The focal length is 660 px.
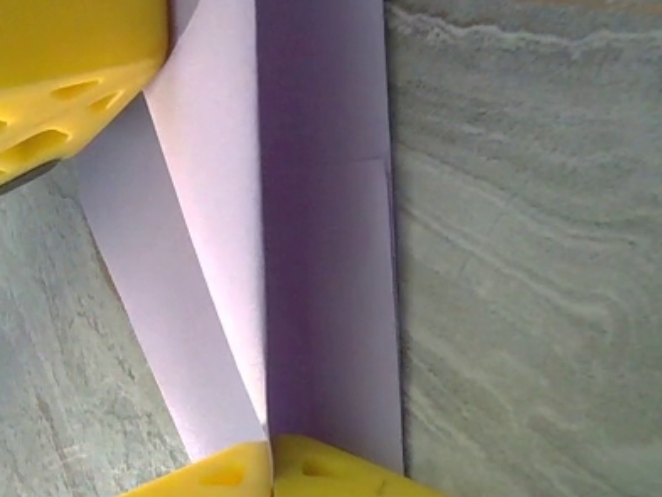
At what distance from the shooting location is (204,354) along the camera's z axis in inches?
4.63

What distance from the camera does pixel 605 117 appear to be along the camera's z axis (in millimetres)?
68

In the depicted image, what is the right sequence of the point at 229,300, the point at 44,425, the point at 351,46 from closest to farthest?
the point at 351,46
the point at 229,300
the point at 44,425

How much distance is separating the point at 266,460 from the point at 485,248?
0.037m

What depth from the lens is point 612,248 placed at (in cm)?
6.8

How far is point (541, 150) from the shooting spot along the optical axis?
72 mm

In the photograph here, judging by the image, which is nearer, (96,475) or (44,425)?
(96,475)

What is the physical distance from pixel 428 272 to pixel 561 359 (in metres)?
0.019

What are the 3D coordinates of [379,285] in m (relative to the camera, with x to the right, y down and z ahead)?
(0.006, 0.005, 0.088)

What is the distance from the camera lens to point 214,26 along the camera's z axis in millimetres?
99

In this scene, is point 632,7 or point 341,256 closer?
point 632,7

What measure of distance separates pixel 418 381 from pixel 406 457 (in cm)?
1.1

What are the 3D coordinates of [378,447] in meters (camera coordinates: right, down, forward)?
(0.006, 0.026, 0.089)

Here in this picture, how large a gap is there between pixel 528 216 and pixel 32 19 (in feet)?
0.200

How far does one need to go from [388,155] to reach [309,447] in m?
0.039

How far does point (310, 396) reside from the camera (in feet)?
0.311

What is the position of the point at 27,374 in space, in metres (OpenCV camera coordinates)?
(-0.089, 0.037, 0.186)

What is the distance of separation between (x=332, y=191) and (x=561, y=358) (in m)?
0.036

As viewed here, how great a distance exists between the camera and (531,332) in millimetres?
75

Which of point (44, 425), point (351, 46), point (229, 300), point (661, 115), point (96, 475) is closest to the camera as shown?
point (661, 115)

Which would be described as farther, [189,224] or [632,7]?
[189,224]

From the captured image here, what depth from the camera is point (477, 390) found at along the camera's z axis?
80 mm

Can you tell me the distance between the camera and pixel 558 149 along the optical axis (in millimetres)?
71
